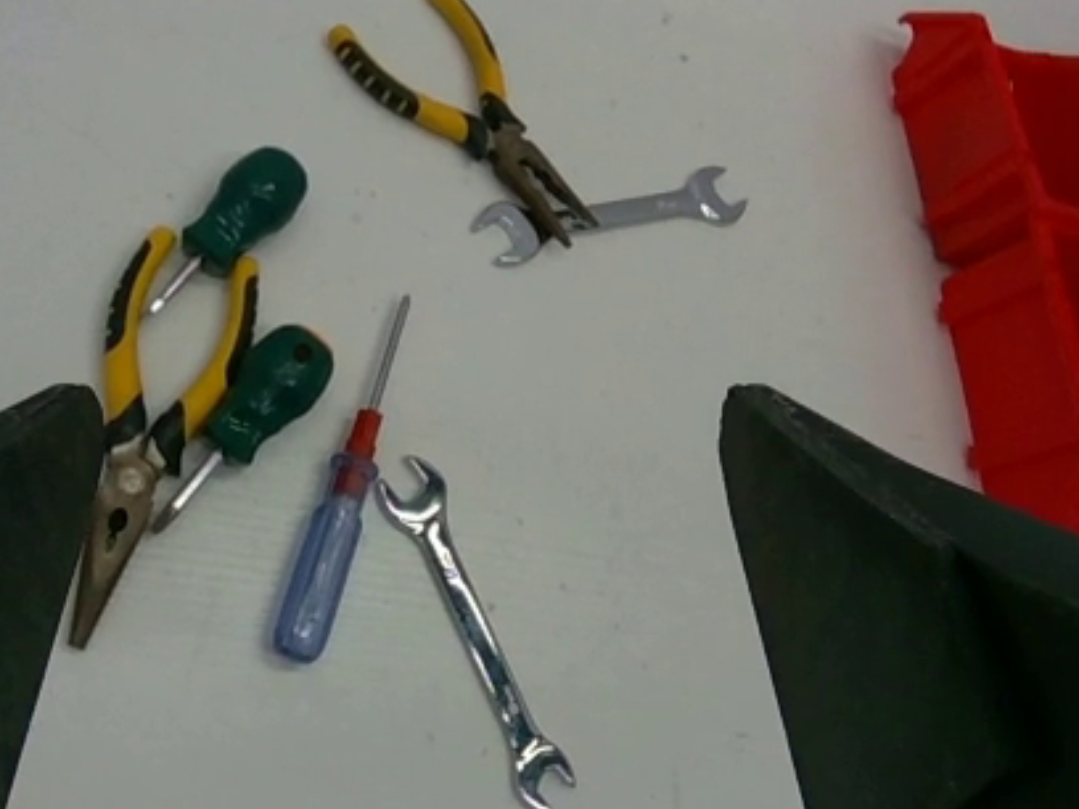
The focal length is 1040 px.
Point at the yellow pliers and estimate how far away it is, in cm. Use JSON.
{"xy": [490, 133], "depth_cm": 51.2}
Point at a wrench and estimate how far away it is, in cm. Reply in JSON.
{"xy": [421, 516], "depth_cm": 42.8}
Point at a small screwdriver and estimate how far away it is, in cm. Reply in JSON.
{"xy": [331, 530], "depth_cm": 40.0}
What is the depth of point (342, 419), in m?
0.433
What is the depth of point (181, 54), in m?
0.471
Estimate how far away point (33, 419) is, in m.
0.127
